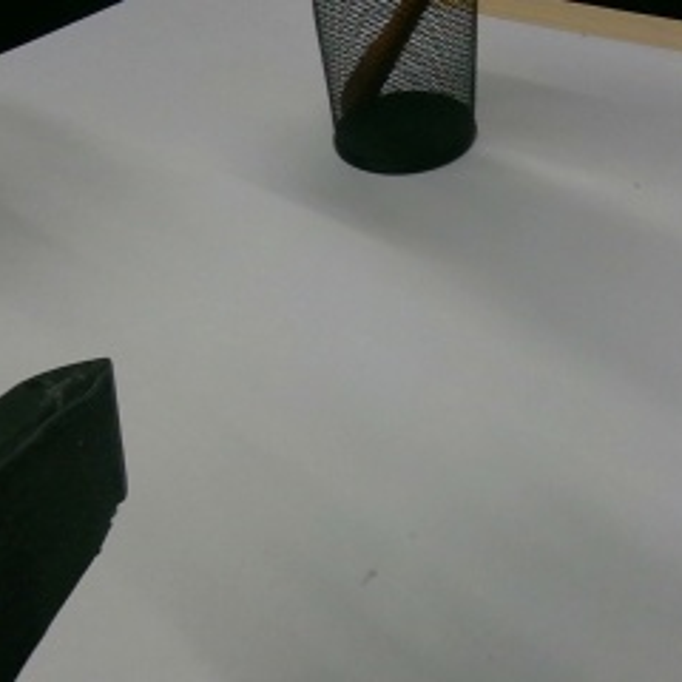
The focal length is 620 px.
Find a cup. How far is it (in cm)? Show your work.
Pixel: (402, 72)
Endpoints: (328, 88), (473, 88)
Size in the image = 473 - 328 = 145 px
Physical size ≈ 7.4 cm
Depth = focal length * physical size / size in the image = 620 * 7.4 / 145 = 31.6 cm
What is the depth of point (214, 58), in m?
0.462
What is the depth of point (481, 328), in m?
0.255
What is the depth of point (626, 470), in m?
0.206
